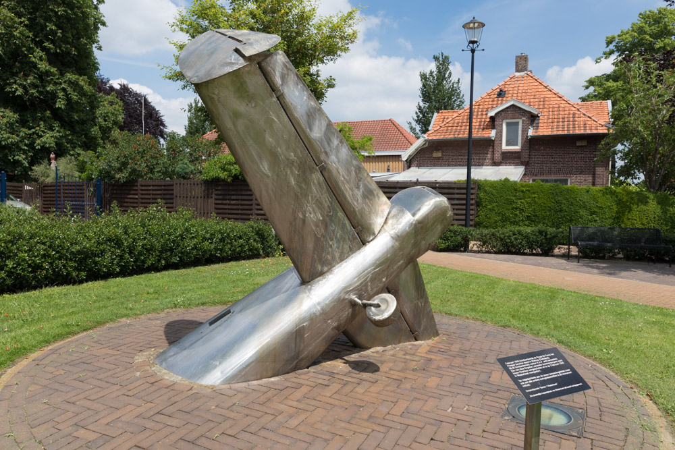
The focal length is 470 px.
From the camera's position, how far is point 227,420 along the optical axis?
139 inches

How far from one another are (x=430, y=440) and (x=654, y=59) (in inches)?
697

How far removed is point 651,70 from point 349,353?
51.7ft

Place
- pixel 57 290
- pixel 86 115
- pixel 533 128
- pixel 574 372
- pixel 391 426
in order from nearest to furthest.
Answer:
pixel 574 372
pixel 391 426
pixel 57 290
pixel 533 128
pixel 86 115

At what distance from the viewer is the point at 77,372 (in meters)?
4.46

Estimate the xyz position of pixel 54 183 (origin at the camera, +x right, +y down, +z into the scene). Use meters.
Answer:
(-13.97, -2.07, 23.19)

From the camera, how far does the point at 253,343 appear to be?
4098 mm

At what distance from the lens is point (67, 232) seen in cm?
897

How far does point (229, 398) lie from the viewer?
12.6 feet

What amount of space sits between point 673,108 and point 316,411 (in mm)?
14955

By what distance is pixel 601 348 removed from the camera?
5672mm

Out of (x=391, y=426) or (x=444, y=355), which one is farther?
(x=444, y=355)

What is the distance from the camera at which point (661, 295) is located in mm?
9188

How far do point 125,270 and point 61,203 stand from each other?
45.1 feet

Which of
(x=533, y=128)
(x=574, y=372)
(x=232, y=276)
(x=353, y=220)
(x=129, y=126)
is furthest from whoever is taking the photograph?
(x=129, y=126)

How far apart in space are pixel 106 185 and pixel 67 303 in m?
14.7

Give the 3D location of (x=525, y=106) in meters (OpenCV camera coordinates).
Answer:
(9.20, -5.78, 23.00)

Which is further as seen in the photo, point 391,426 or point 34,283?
point 34,283

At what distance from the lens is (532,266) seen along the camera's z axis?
41.8 ft

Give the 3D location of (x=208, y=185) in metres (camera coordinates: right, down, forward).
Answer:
(-5.13, -1.58, 18.66)

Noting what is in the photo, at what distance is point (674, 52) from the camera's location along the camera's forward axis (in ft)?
48.4

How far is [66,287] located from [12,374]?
443 centimetres

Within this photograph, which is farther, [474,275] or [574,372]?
[474,275]
